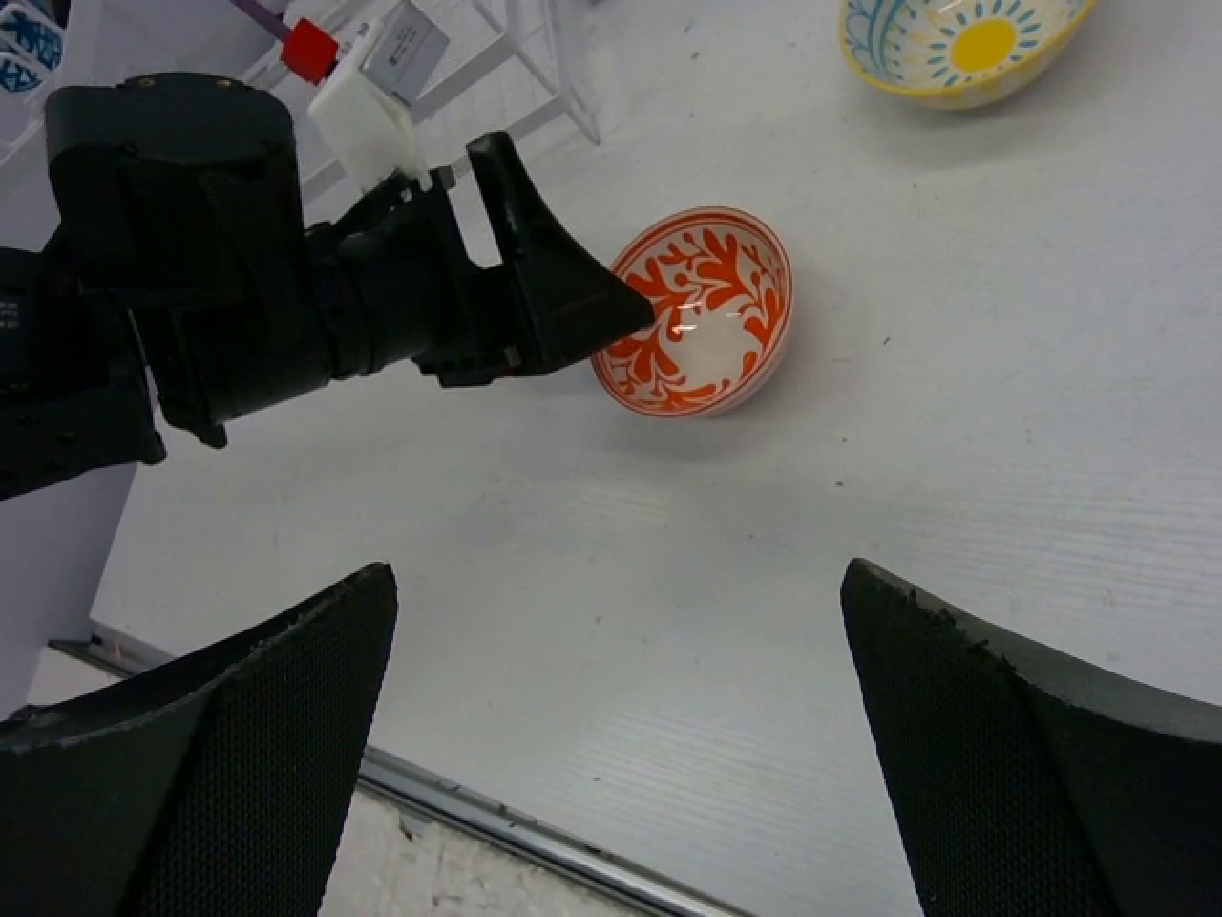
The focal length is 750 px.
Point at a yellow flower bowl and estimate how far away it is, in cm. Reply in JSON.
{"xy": [965, 42], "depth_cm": 38.8}
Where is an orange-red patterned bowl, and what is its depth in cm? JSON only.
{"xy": [701, 331], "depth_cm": 42.0}
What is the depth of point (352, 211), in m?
0.305
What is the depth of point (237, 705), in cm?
8.7
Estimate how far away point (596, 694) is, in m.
0.413
